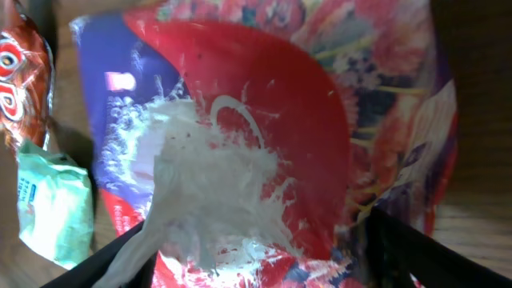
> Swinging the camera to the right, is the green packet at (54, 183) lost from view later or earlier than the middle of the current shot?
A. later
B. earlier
B.
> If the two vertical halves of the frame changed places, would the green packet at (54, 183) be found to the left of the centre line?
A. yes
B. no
B.
